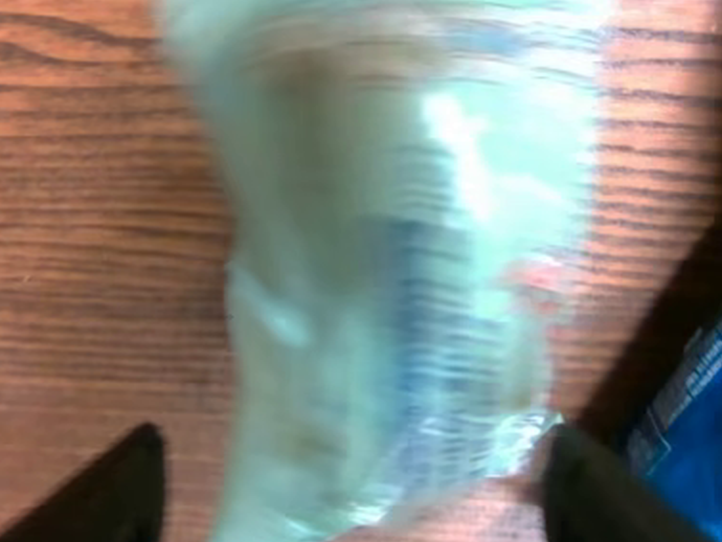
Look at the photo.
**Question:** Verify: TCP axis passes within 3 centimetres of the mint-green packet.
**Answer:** no

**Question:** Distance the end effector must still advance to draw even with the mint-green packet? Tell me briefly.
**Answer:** 5.5 centimetres.

